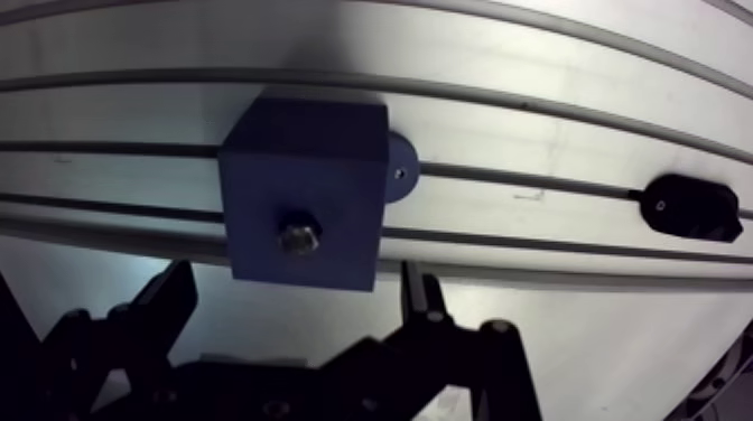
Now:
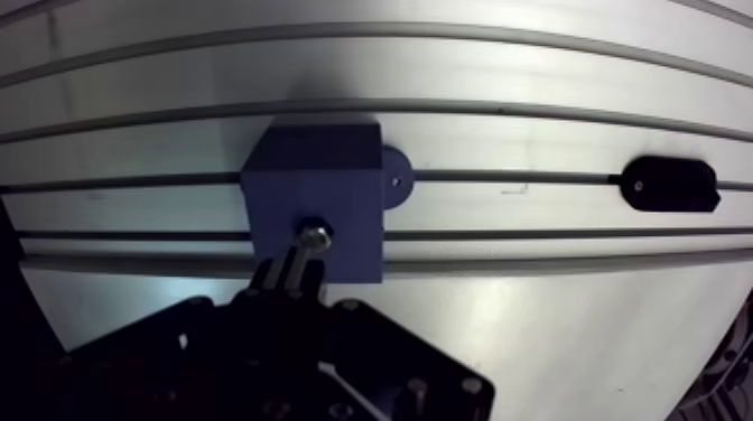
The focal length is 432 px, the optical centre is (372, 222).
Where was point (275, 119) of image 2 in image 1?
[266, 89]
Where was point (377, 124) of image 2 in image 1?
[383, 106]
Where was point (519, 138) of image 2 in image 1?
[542, 138]
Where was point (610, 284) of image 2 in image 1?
[614, 305]
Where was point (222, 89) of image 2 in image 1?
[208, 49]
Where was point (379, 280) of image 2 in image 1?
[370, 288]
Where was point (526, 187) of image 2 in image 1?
[541, 193]
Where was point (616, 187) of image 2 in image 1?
[636, 204]
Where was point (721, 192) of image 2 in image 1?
[743, 221]
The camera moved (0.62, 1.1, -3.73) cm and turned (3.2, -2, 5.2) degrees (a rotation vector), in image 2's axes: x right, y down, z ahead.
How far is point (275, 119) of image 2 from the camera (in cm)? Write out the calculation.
Same point in image 1: (266, 89)
Lens distortion: too large to triangulate
Depth: about 27.1 cm
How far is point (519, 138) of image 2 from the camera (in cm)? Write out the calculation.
Same point in image 1: (542, 138)
Lens distortion: too large to triangulate
Depth: about 27.8 cm
